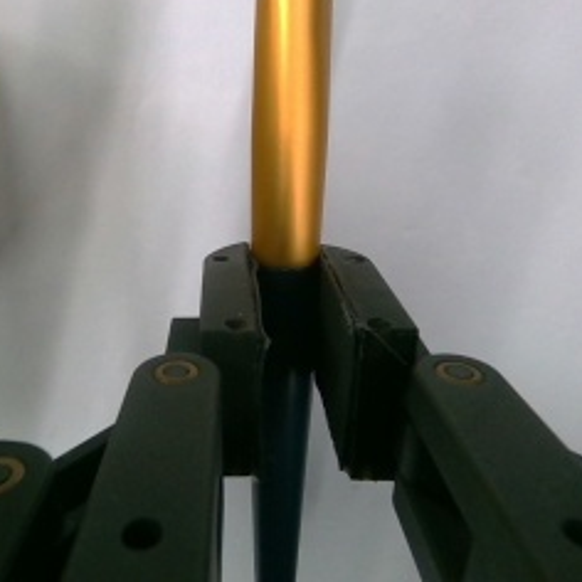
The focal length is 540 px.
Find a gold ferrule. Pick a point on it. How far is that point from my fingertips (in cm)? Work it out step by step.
Where the fingertips would meet: pixel (277, 316), depth ≈ 11.2 cm
Gold ferrule: pixel (292, 18), depth ≈ 7.3 cm
Forward = object depth - fingertip depth = 7.3 - 11.2 = -3.9 cm
Right of the fingertips ≈ -0.2 cm
Down from the fingertips ≈ -4.3 cm
Distance = √(forward² + right² + down²) = √((-3.9)² + (-0.2)² + (-4.3)²) = 5.8 cm
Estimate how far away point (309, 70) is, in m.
0.076
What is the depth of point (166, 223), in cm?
15.2
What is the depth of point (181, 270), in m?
0.154
